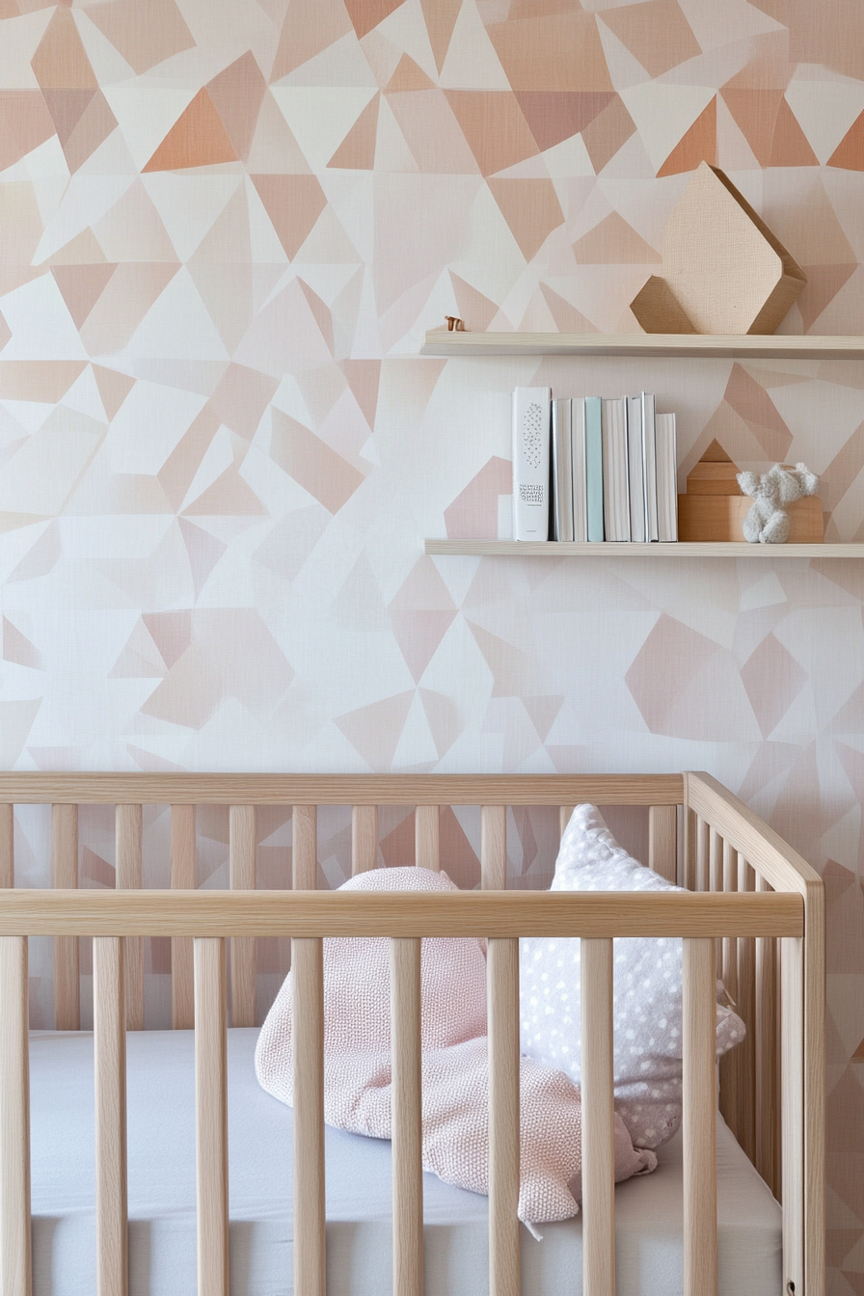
Can u tell how long the mint green book near (593, 470) is
(in m) Answer: ~0.20 metres.
Longest visible extent of the white book near (531, 463)? (in m) Answer: ~0.21 metres.
Give me the depth of the pink knit blanket. (in m) Answer: ~1.82 metres.
